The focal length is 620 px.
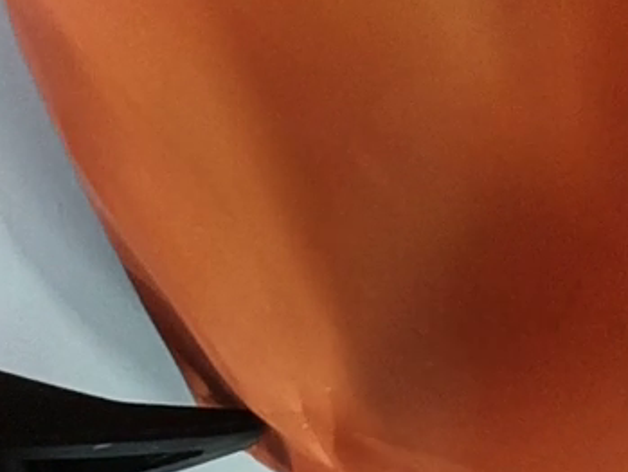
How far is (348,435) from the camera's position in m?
0.134

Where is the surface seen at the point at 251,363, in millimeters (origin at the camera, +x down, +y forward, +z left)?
(30, 145, 15)

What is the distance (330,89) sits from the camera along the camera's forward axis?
0.099 meters

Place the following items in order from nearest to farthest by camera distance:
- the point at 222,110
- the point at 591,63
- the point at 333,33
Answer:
the point at 591,63 < the point at 333,33 < the point at 222,110

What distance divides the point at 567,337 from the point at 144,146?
3.75 inches

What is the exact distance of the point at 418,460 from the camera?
123 mm

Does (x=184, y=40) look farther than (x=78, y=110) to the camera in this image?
No

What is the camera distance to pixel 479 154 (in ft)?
0.292

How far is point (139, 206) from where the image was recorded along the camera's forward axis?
0.145 meters

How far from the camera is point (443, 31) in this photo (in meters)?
0.084

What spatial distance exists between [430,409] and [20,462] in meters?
0.086

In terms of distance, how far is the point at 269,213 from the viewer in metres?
0.120

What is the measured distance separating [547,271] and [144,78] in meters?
0.087

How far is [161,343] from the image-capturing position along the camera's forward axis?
6.59 inches

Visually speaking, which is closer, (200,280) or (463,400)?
(463,400)

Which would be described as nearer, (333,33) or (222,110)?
(333,33)

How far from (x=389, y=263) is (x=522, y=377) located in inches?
1.20

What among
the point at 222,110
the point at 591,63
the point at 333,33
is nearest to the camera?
the point at 591,63

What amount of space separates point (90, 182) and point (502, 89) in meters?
0.110

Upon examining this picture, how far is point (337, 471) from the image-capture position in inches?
5.65

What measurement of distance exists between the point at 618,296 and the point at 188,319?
0.345ft

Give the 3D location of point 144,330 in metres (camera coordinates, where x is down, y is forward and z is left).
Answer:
(0.026, 0.170, 0.048)

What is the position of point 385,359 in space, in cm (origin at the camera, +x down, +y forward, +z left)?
(2.4, 11.8, -1.4)
